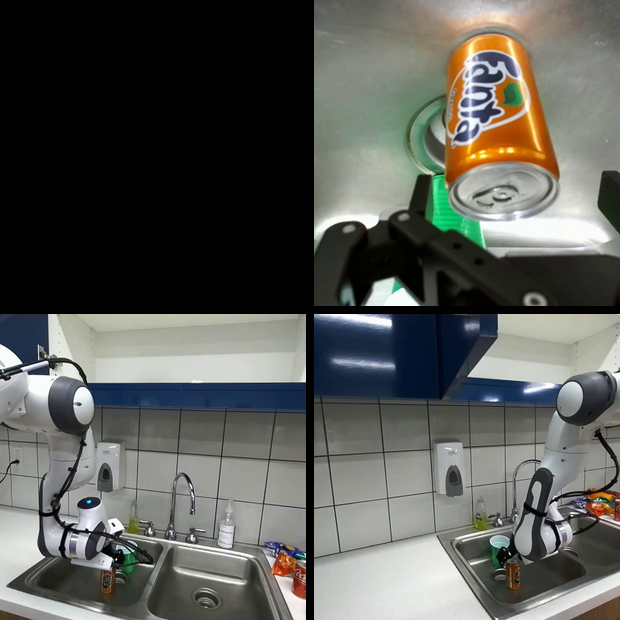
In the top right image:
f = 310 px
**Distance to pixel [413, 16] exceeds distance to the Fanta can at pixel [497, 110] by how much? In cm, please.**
About 3.5 cm

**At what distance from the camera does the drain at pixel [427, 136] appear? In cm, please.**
About 28.0 cm

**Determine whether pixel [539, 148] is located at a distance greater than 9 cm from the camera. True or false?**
True

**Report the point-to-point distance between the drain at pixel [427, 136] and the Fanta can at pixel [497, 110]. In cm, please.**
About 13.8 cm

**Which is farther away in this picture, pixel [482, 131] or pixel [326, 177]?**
Pixel [326, 177]

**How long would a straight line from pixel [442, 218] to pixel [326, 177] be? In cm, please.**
About 11.8 cm

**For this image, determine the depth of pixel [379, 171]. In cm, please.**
About 29.3 cm

